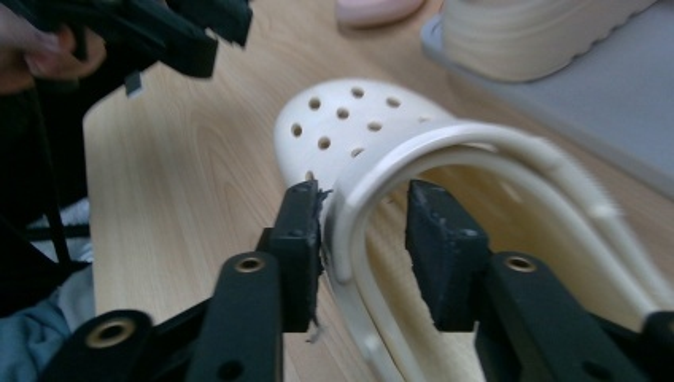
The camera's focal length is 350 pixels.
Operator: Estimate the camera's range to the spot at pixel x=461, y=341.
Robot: 16.2 centimetres
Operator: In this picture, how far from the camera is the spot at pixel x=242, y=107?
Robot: 32.2 centimetres
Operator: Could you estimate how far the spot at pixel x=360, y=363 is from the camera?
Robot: 17.2 centimetres
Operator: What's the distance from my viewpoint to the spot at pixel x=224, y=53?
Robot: 38.9 centimetres
